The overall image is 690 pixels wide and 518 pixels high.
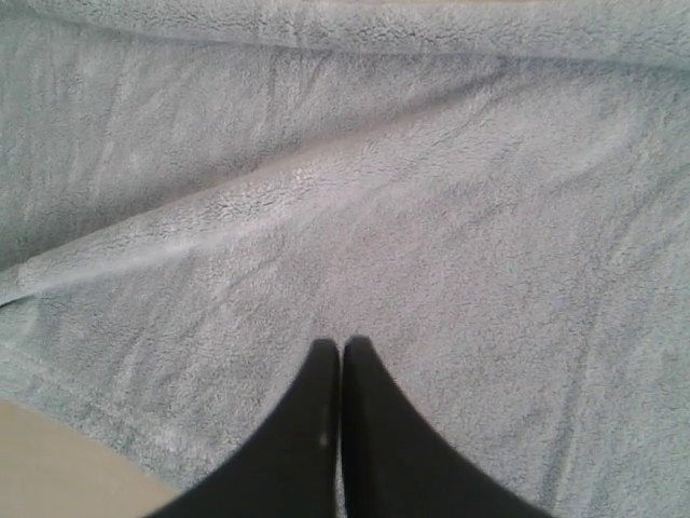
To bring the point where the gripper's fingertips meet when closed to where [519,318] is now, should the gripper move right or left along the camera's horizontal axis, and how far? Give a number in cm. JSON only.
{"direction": "right", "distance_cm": 7.8}

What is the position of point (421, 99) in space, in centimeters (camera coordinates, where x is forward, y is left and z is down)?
(25.9, -3.8, -6.7)

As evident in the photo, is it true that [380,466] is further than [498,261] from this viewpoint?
No

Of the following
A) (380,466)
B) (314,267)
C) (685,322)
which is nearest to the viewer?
(380,466)

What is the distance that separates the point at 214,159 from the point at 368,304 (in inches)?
4.68

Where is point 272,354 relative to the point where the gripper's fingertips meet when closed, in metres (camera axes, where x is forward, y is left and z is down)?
(0.151, 0.036, 0.028)

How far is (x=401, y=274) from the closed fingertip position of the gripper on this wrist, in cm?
13.7

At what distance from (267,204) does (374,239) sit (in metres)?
0.06

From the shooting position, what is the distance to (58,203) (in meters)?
0.32

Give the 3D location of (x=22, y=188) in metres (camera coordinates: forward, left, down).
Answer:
(0.332, 0.198, -0.030)

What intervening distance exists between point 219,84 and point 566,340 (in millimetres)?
221

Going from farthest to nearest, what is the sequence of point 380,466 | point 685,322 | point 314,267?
1. point 314,267
2. point 685,322
3. point 380,466

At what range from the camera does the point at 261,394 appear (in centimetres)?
26.9

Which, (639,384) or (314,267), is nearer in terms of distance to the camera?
(639,384)

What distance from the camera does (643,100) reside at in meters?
0.23

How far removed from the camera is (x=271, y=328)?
0.892 ft

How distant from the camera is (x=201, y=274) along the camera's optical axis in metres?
0.29

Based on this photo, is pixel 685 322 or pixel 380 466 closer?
pixel 380 466

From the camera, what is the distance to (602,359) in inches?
8.78

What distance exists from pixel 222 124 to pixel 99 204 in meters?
0.09

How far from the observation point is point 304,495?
6.2cm

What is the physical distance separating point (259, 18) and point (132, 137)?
0.10 metres

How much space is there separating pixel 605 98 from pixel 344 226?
13.0 centimetres

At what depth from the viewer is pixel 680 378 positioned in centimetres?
21.3

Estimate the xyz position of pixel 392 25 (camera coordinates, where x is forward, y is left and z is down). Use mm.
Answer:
(251, -23, -99)

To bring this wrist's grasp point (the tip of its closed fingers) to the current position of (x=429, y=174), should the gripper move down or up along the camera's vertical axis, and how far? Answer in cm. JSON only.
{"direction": "up", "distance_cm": 6.1}

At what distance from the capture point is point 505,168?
0.24m
